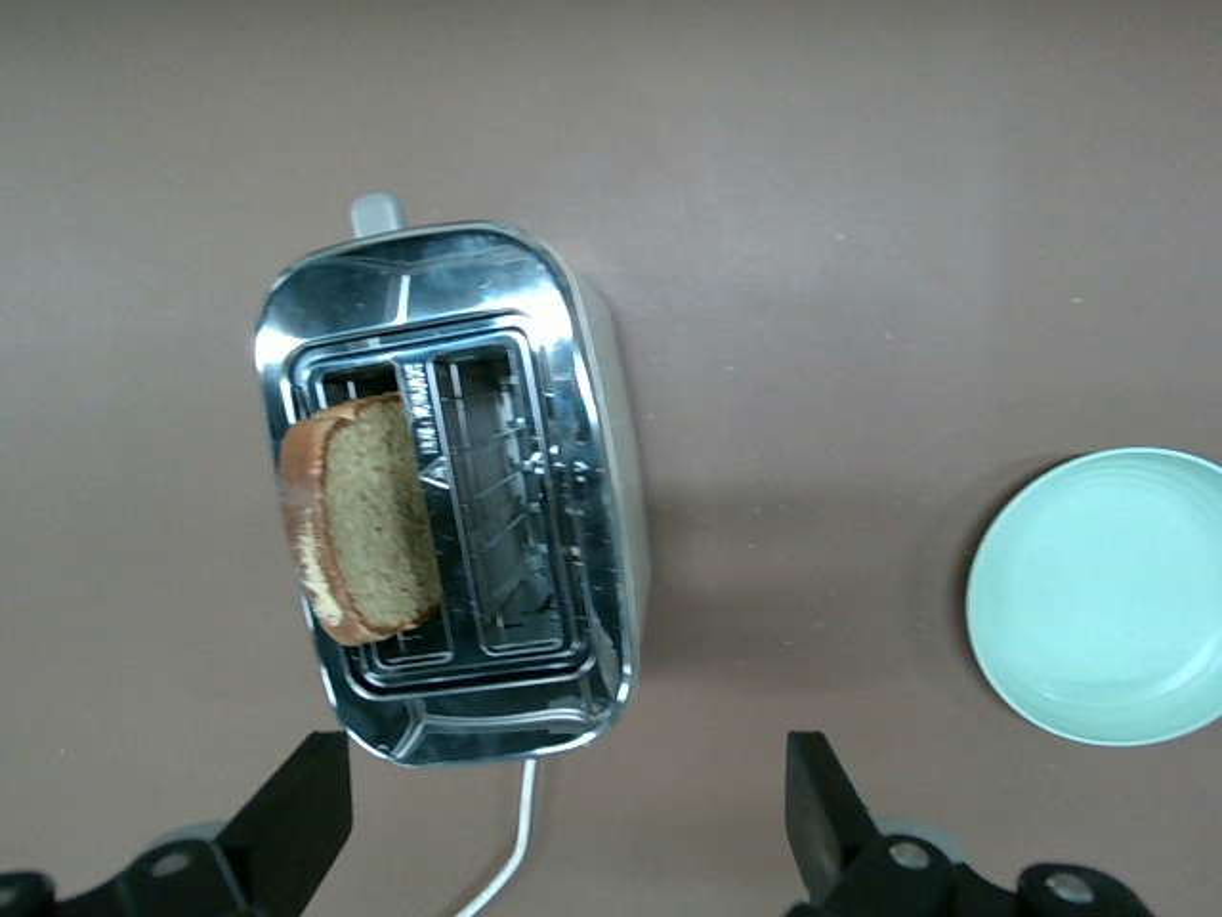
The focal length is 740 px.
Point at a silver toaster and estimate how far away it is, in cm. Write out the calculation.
Position in the image: (461, 497)
Edge pixels: (410, 230), (516, 757)
Apparent size = √((516 − 410)² + (757 − 230)²) = 538 px
Actual size ≈ 24.3 cm
Depth = focal length × actual size / apparent size = 740 × 24.3 / 538 = 33.4 cm
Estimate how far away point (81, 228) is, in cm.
51.6
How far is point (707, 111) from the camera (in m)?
0.476
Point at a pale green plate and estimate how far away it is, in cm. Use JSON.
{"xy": [1117, 598], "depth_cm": 49.1}
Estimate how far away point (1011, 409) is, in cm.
48.6
